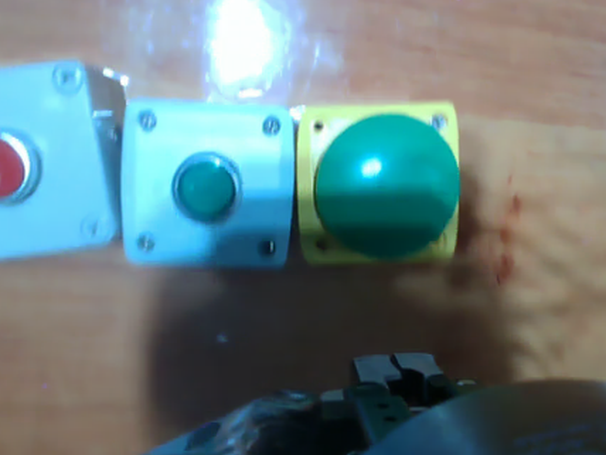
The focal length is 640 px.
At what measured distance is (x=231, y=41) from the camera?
0.336 m

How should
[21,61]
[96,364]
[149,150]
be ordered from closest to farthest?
[149,150] → [21,61] → [96,364]

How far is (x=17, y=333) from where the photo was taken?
1.141ft

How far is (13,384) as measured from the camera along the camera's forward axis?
0.352 meters

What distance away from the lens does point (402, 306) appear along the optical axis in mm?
367

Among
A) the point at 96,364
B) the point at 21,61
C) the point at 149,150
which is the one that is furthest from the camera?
the point at 96,364

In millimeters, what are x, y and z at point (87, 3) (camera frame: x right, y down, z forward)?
(-111, -115, 326)

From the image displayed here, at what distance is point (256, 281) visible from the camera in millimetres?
357

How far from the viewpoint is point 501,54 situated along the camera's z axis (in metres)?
0.351

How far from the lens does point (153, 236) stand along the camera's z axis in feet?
0.897

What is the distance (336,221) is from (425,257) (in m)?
0.051

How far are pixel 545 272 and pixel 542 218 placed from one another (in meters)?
0.031

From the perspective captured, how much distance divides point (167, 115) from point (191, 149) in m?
0.017

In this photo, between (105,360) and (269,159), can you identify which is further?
(105,360)

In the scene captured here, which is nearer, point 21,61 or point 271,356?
point 21,61

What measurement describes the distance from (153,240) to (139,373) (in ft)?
0.382

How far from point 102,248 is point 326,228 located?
0.135 metres

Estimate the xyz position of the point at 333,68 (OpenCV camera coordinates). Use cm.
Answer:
(1.6, -8.5, 34.3)

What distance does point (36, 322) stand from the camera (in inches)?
13.70

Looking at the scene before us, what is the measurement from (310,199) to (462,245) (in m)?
0.122

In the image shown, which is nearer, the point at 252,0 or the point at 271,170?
the point at 271,170

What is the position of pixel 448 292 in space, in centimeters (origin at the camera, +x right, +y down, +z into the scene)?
(8.3, 3.7, 36.9)

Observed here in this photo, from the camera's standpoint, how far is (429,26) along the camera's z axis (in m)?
0.345
